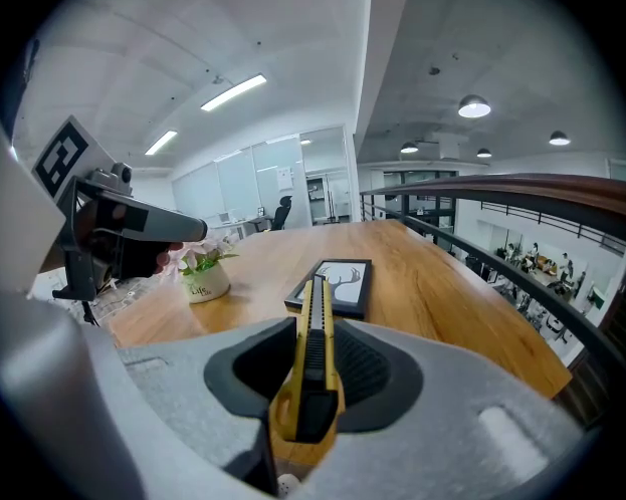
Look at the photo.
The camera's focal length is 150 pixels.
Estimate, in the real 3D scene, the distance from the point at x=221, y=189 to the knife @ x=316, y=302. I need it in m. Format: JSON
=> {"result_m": 4.26}
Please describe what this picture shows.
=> The picture shows a wide-angle view from a gripper over a wooden table in a bright indoor space, with objects on the table, a second gripper device at the left, and a railing overlooking a lower floor at the right.
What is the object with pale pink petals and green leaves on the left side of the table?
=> It is a small potted plant with flowers.
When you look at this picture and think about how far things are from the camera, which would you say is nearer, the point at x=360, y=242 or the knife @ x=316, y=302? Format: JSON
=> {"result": "knife @ x=316, y=302"}
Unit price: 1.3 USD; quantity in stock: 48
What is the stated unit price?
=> The stated unit price is 1.3 USD.
